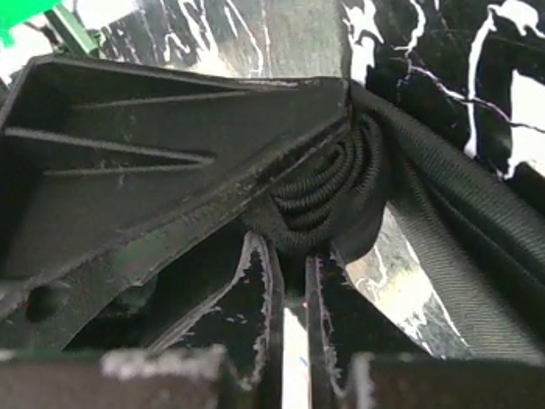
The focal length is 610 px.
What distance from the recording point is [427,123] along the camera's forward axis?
5.22 inches

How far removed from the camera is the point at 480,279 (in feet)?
0.439

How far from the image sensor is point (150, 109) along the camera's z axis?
154 millimetres

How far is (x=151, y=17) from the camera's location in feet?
0.939

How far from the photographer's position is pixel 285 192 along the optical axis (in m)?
0.142

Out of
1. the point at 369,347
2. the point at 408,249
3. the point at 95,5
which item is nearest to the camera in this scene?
the point at 369,347

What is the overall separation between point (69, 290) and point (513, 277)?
0.300 feet

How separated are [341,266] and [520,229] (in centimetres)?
3.5

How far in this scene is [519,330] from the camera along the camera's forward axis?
12.5 cm

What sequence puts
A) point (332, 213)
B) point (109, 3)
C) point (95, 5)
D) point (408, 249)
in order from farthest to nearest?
point (95, 5) > point (109, 3) > point (408, 249) > point (332, 213)

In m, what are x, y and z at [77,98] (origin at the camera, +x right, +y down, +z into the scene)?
(-0.050, -0.027, 0.158)

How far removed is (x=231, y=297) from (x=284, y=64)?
0.321ft

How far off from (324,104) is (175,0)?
12.6cm

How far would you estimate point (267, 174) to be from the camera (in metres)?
0.135

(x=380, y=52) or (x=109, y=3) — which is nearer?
(x=380, y=52)

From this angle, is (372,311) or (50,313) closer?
(372,311)

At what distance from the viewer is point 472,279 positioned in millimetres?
135

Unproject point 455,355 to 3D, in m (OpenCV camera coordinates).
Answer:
(0.059, 0.049, 0.198)

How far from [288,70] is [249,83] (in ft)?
0.124

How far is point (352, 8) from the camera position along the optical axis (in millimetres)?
131

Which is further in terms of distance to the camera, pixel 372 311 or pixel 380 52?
pixel 380 52

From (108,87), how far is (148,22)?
0.516ft

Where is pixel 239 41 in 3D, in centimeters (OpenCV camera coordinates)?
(-1.1, -5.5, 20.4)
